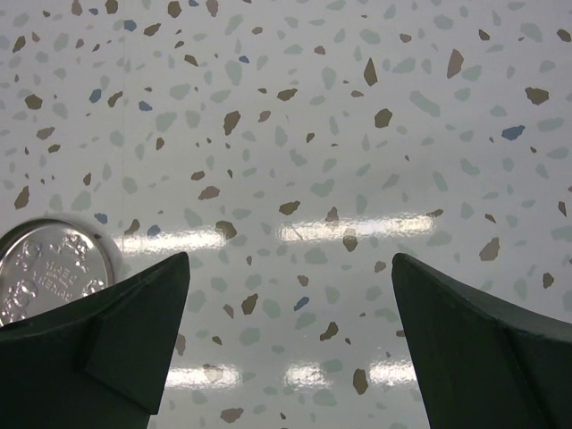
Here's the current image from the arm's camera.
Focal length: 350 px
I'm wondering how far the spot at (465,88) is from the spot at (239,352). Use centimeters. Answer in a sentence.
The spot at (465,88) lies at a distance from the spot at (239,352) of about 30.6 centimetres.

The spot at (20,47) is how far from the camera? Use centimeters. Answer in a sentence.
The spot at (20,47) appears at a camera distance of 37.3 centimetres.

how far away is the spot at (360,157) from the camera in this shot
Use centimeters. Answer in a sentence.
Along the camera's viewing axis, the spot at (360,157) is 31.3 centimetres out.

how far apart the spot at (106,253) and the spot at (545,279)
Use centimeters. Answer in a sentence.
distance from the spot at (106,253) to the spot at (545,279) is roughly 38.7 centimetres

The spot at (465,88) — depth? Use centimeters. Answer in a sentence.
The distance between the lens and the spot at (465,88) is 30.7 centimetres.

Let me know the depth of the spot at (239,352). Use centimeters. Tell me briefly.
The scene depth at the spot at (239,352) is 30.9 centimetres.

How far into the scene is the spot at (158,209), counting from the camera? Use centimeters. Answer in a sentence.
In this image, the depth of the spot at (158,209) is roughly 33.3 centimetres.

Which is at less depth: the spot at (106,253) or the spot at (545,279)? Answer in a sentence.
Comparing the spot at (106,253) with the spot at (545,279), the nearer to the camera is the spot at (545,279).

